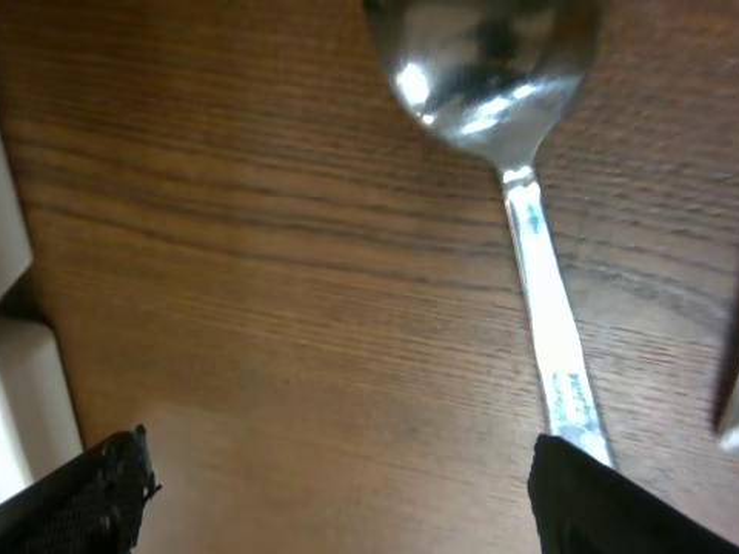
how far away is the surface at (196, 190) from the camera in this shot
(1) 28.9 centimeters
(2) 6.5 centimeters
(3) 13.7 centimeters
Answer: 3
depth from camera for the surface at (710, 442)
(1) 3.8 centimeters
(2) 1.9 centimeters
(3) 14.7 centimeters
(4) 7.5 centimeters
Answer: 3
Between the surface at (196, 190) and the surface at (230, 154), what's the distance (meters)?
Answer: 0.016 meters
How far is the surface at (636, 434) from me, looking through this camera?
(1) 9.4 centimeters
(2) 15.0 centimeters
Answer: 2
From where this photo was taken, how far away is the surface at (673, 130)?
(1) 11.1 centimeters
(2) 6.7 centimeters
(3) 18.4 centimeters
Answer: 1
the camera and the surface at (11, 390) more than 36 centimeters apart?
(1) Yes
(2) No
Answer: 2
